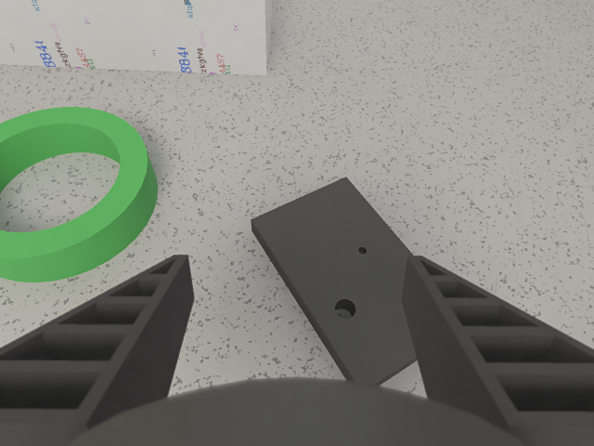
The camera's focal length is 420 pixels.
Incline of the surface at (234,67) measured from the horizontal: 90°
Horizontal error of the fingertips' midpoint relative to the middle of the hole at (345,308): 3.5 cm
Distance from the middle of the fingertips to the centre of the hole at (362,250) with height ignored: 6.7 cm
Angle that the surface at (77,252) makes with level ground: 90°
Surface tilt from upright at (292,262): 90°
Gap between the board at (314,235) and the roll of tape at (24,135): 5.8 cm
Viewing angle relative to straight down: 35°
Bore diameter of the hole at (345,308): 1.0 cm
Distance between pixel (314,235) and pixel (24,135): 17.6 cm
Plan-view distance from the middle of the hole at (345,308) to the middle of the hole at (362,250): 3.4 cm
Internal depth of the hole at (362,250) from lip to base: 0.4 cm
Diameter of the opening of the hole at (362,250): 0.4 cm
